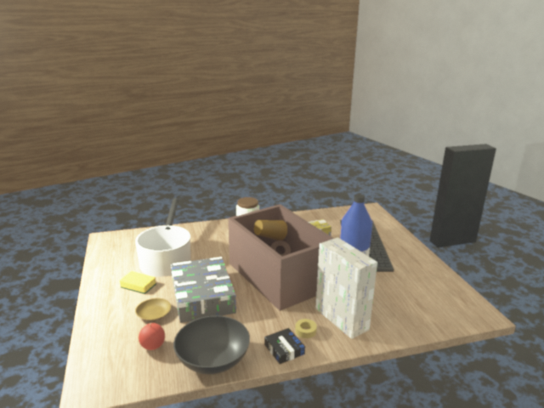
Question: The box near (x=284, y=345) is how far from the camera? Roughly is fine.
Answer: Around 4 feet.

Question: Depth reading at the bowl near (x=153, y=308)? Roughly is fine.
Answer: It's roughly 4 feet from the lens.

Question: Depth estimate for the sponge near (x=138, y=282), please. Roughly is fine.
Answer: 5 feet from the camera.

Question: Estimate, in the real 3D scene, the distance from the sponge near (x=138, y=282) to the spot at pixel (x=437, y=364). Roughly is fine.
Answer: It comes to 5 feet.

